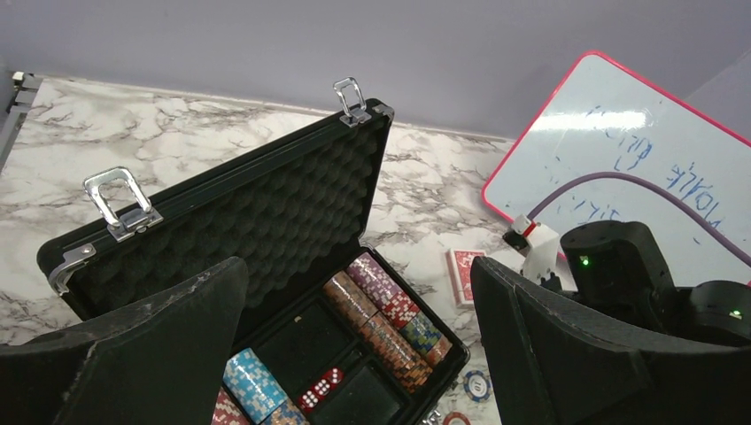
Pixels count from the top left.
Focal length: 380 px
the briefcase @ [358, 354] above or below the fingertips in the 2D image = below
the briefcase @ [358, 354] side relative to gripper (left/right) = left
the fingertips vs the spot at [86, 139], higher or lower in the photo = lower
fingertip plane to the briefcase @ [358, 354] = 3.5 in
